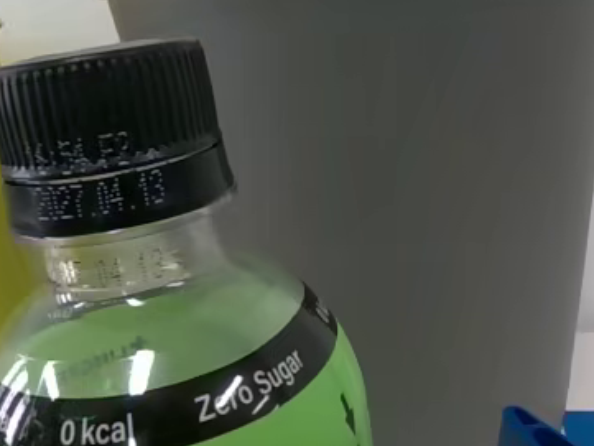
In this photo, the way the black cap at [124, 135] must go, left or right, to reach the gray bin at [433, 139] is right.
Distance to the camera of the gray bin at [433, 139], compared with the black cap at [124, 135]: farther.
